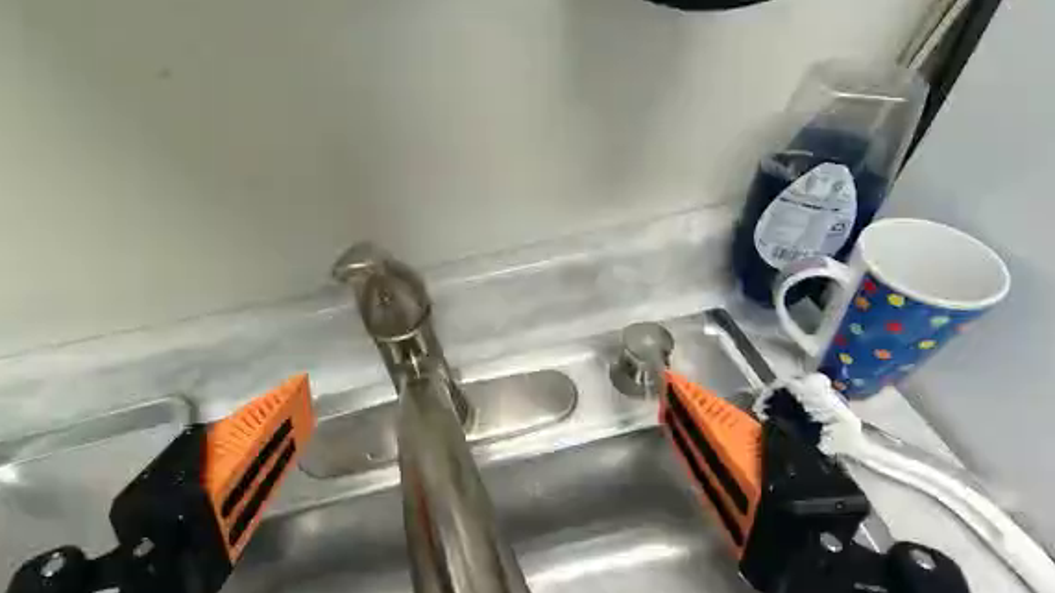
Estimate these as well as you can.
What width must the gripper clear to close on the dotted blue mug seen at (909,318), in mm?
97 millimetres

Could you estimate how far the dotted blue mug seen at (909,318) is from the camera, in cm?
30.0 centimetres

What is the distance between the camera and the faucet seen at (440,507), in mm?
173 millimetres

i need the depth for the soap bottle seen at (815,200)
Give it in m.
0.341 metres

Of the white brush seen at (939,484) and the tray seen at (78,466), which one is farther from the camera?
The tray

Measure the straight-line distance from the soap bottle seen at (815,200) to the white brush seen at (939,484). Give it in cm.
22.8 centimetres

